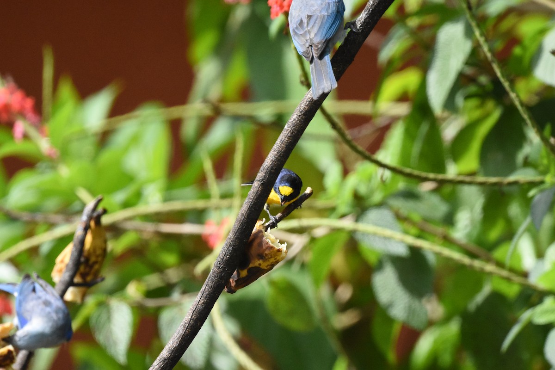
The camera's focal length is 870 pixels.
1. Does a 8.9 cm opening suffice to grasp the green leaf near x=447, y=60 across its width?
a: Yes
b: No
a
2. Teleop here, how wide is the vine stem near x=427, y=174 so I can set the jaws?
0.7 cm
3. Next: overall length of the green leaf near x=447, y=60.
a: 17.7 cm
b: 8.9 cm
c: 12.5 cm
c
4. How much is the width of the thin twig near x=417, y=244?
0.8 cm
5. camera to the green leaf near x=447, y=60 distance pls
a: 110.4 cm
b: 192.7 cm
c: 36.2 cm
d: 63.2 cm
a
